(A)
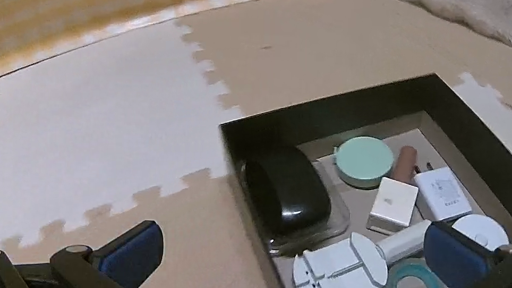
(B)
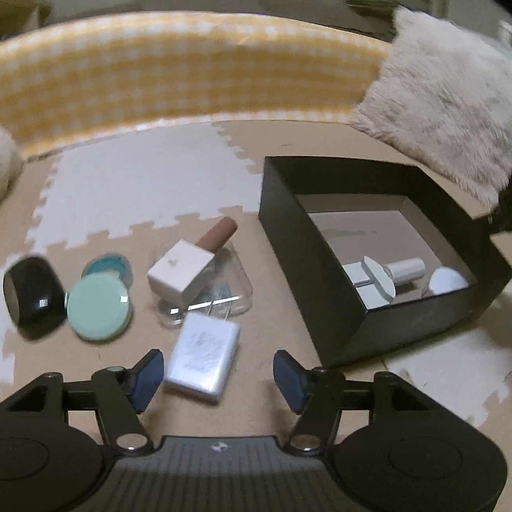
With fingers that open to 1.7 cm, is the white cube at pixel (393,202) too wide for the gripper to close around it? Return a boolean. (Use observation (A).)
true

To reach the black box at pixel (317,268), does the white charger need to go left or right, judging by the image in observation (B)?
right

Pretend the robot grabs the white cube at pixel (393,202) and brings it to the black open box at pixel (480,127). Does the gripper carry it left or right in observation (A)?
right

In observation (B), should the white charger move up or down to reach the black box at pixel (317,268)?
up

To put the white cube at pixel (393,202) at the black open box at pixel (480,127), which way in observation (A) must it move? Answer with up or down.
up

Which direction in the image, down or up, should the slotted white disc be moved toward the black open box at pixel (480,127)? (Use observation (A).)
up

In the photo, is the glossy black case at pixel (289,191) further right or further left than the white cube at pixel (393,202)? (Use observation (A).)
left

